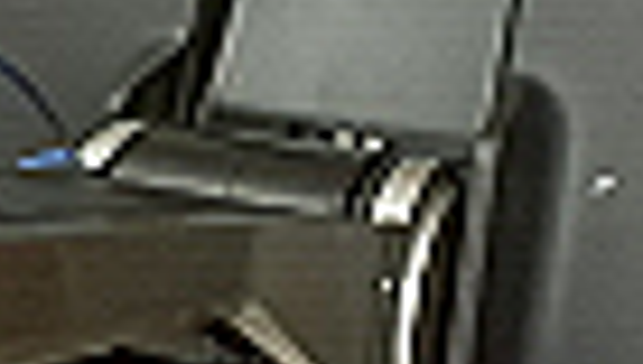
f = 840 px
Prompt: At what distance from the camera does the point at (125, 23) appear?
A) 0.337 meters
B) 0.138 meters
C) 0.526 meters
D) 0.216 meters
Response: C) 0.526 meters

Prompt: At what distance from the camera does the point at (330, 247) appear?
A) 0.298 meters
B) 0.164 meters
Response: A) 0.298 meters

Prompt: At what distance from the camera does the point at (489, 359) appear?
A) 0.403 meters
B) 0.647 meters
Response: A) 0.403 meters

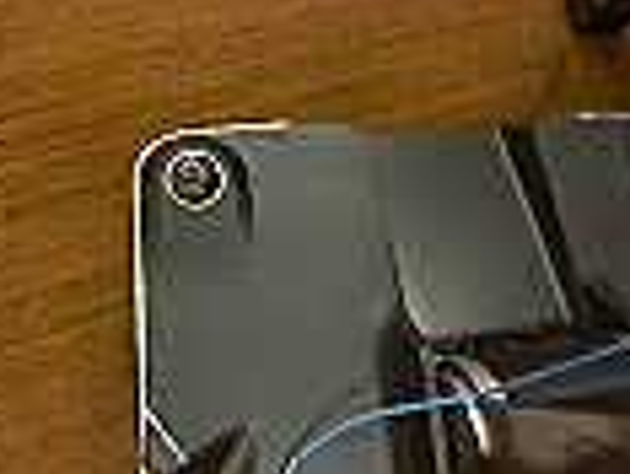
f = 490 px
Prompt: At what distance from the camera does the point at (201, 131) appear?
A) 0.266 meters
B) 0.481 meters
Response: B) 0.481 meters

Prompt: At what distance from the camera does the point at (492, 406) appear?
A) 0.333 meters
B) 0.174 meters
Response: A) 0.333 meters

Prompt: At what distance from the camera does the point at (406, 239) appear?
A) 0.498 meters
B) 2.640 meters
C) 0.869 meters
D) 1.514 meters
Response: A) 0.498 meters

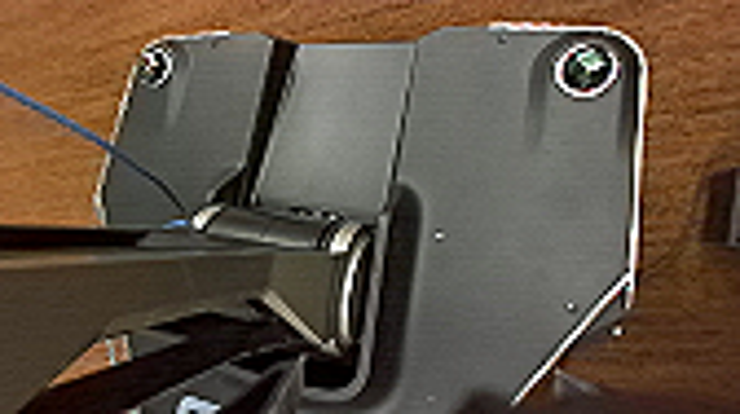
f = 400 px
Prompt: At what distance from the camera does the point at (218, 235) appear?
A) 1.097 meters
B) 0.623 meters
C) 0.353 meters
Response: C) 0.353 meters

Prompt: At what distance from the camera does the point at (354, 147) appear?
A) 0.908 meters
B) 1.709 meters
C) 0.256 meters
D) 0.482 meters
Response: D) 0.482 meters

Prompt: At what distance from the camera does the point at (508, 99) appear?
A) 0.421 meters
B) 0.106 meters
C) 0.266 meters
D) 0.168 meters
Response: A) 0.421 meters

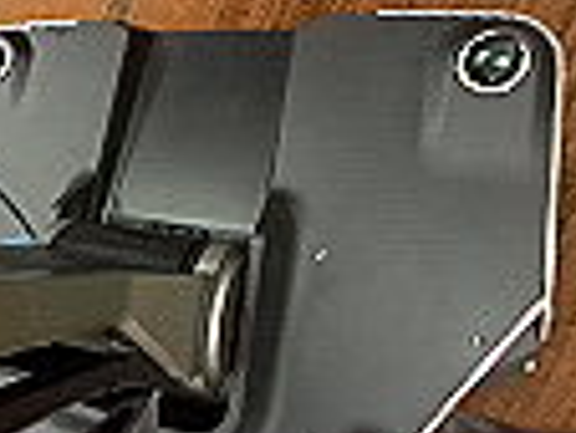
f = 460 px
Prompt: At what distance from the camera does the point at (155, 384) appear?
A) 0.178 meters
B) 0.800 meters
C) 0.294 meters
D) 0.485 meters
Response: C) 0.294 meters

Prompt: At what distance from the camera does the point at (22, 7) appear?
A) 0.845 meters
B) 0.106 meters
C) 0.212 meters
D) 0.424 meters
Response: A) 0.845 meters

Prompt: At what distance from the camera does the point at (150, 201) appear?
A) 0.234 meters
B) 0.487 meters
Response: B) 0.487 meters

